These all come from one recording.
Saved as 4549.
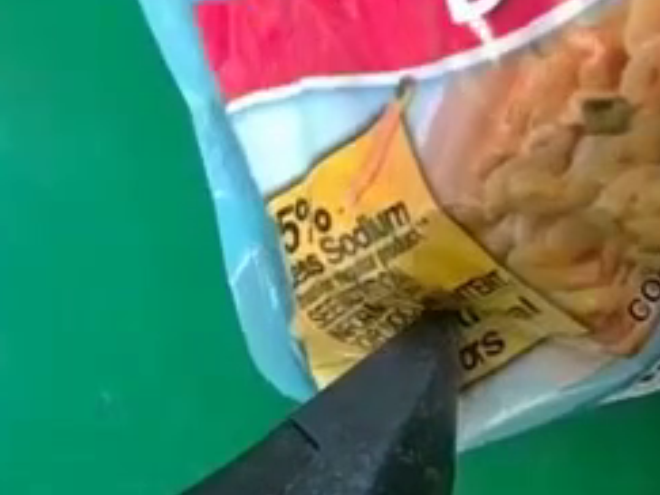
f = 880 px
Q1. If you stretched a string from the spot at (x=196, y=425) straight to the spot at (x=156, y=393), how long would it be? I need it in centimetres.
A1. It comes to 1.2 centimeters.

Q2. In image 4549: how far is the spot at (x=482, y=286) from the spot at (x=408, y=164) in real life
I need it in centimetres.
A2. About 1.7 centimeters.

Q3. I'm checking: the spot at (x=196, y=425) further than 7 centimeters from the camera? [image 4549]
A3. yep

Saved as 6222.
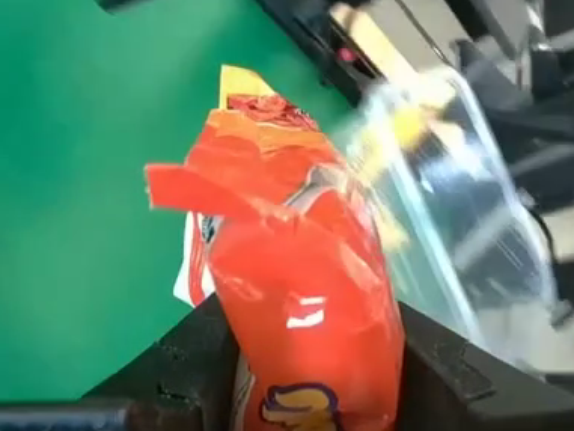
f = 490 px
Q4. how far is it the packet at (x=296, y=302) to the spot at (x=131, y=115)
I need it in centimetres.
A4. It's about 35.9 centimeters.

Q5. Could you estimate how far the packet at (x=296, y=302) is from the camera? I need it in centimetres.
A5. Depth: 7.1 centimeters.

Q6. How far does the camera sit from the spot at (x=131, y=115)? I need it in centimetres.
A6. 39.2 centimeters, roughly.

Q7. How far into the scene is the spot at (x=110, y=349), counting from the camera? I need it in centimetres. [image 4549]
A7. Depth: 17.6 centimeters.

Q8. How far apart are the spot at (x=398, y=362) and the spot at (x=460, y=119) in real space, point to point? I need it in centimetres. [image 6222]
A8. The distance is about 46.3 centimeters.

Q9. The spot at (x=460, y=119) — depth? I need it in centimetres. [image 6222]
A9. About 49.6 centimeters.

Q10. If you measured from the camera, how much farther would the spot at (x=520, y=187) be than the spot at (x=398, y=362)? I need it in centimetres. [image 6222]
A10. Around 55.8 centimeters, I think.

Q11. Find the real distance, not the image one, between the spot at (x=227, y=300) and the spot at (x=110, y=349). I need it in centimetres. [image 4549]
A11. 3.4 centimeters

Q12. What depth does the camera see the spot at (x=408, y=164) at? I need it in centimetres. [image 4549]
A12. The camera is 10.6 centimeters from the spot at (x=408, y=164).

